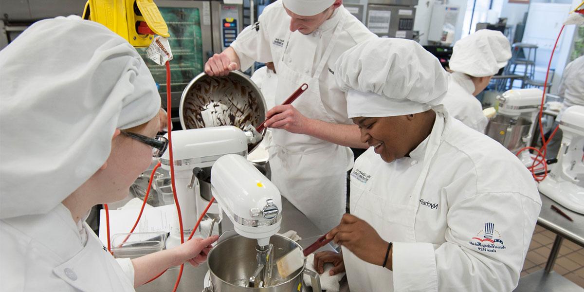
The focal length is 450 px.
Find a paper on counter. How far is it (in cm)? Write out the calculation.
Pixel: (130, 217)
Edge pixels: (99, 226), (175, 215)
Apparent span = sqrt((175 - 99)^2 + (226 - 215)^2) = 77 px
Real span ≈ 22.5 cm
Depth = focal length * real span / apparent span = 450 * 22.5 / 77 = 131.5 cm
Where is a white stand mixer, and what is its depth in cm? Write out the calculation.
Pixel: (191, 166)
Edge pixels: (167, 248), (219, 126)
Apparent span = sqrt((219 - 167)^2 + (248 - 126)^2) = 133 px
Real span ≈ 32.2 cm
Depth = focal length * real span / apparent span = 450 * 32.2 / 133 = 108.9 cm
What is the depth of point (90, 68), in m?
0.677
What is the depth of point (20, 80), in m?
0.652
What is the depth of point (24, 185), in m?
0.650
